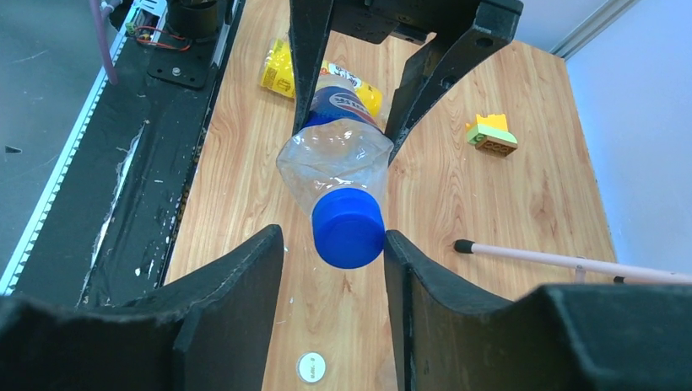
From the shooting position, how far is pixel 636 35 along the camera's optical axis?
0.704 meters

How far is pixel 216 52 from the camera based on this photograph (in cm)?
51.1

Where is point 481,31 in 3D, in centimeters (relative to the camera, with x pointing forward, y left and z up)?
(15.6, -5.9, 7.2)

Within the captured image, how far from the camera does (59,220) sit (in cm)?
36.6

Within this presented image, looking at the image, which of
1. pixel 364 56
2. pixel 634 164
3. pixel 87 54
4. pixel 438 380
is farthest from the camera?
pixel 634 164

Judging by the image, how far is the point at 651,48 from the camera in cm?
67.4

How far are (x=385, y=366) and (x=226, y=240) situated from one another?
23.7 cm

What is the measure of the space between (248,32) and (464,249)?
0.455 metres

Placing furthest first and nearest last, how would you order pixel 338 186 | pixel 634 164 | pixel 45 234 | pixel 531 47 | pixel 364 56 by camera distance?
1. pixel 531 47
2. pixel 634 164
3. pixel 364 56
4. pixel 45 234
5. pixel 338 186

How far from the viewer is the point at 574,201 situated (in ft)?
2.159

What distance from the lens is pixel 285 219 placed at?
45.3 cm

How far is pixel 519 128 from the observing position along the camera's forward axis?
0.685m

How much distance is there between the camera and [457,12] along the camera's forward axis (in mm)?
169

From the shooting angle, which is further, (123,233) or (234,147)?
(234,147)

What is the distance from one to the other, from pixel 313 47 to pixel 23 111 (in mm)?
399

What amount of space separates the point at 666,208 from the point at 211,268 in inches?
29.83

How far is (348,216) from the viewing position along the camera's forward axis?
0.139m

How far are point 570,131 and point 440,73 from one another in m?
0.695

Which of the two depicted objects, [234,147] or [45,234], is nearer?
[45,234]

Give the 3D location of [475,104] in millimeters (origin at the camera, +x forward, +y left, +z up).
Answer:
(668, -241, 170)

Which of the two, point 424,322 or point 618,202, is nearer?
point 424,322

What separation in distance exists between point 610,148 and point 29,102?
930 mm

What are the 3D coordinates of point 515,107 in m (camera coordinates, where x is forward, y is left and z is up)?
(0.706, -0.333, 0.173)
